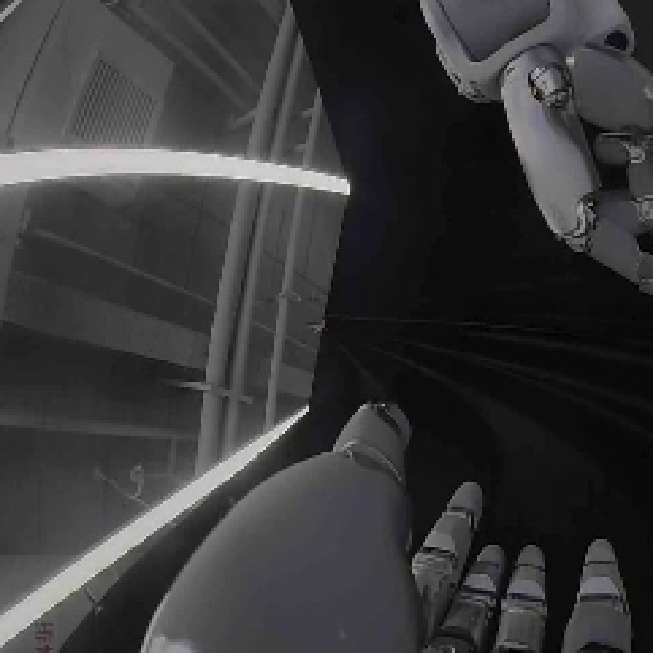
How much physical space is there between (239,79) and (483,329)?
267.6 centimetres

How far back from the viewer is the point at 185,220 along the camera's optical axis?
2623 millimetres

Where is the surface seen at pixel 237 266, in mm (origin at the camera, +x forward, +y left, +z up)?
(2493, 606, 336)

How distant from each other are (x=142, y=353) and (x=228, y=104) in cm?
174.9

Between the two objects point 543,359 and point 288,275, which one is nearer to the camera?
point 543,359

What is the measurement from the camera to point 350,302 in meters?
1.57

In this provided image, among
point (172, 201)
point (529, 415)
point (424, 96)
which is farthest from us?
point (172, 201)

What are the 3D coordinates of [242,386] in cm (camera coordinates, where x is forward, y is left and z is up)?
(240.4, 56.1, -30.5)

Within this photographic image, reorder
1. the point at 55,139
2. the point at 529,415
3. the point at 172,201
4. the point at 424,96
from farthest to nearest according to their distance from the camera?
the point at 172,201 → the point at 55,139 → the point at 424,96 → the point at 529,415

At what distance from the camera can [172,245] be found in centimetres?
253.3

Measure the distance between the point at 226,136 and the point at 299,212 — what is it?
81.5cm

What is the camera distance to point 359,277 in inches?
62.44

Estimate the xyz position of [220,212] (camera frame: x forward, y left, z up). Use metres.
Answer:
(2.710, 0.786, 0.700)

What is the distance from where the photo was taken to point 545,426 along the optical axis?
854 millimetres

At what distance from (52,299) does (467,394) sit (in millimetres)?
2125

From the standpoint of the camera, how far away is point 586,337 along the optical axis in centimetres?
95.0

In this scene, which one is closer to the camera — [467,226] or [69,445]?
[467,226]

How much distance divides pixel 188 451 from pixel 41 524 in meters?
1.09

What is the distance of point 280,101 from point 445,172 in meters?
1.95

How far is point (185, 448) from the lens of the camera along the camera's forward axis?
241.4cm

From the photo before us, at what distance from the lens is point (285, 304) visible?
3087 mm

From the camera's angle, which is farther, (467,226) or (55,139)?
(55,139)

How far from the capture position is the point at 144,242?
2.38 metres
